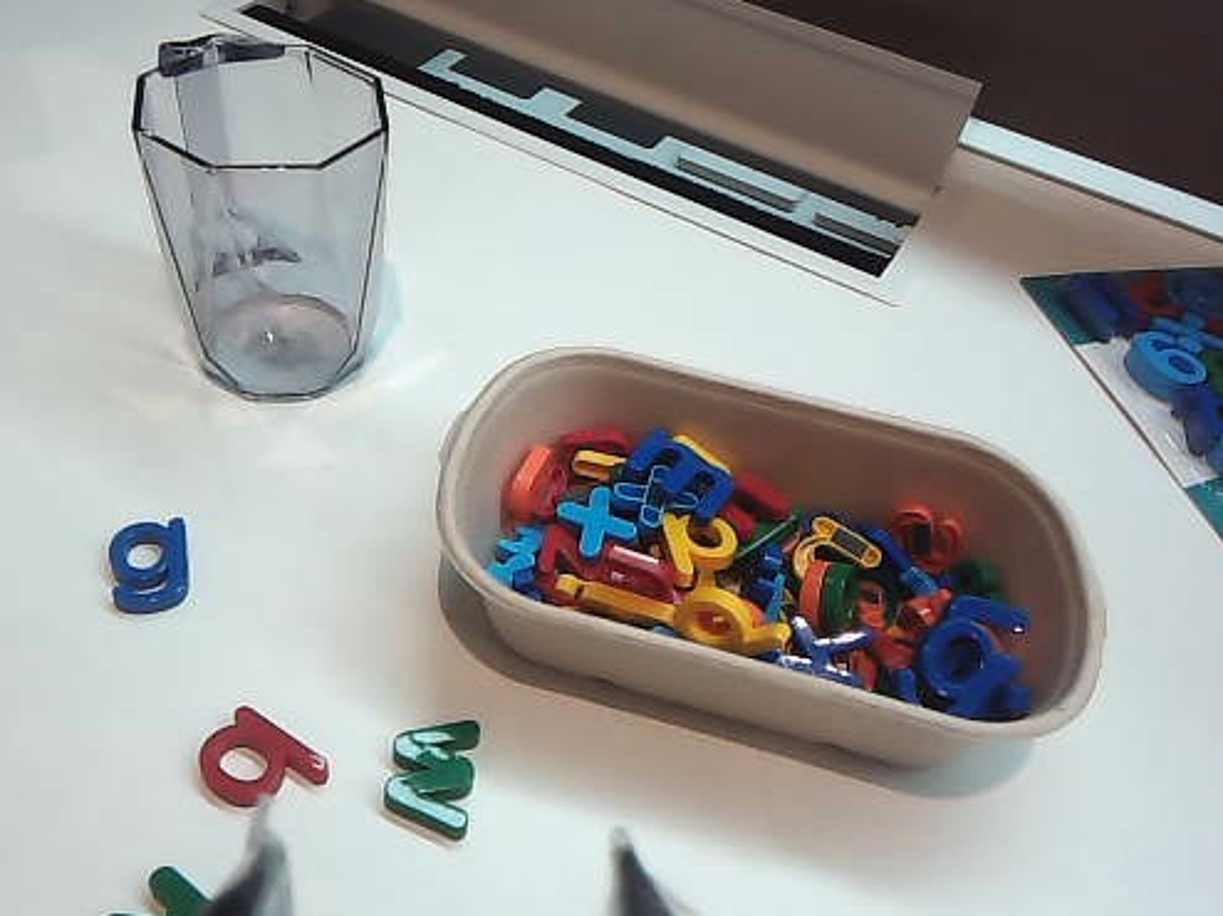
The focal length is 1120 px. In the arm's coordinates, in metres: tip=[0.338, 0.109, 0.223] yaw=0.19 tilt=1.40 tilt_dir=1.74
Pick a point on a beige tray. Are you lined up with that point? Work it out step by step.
Beige tray: at (531, 424)
Spot straight below the gripper: below the picture
Error right in the picture ≈ 0.015 m
Error up in the picture ≈ 0.231 m
Picture right, in the arm's axes = (cos(yaw), sin(yaw)) = (cos(0.19), sin(0.19)) = (0.982, 0.189)
Picture up, in the arm's axes = (-sin(yaw), cos(yaw)) = (-0.189, 0.982)
Move = error right * picture right + error up * picture up = 0.015 * (0.982, 0.189) + 0.231 * (-0.189, 0.982) = (-0.029, 0.230) m
New position = tip + move = (0.338, 0.109) + (-0.029, 0.230) = (0.309, 0.339) m
Distance to move = sqrt((-0.029)^2 + 0.230^2) = 0.232 m
Lined up (within 0.02 m)? 0.232 >= 0.02, so no
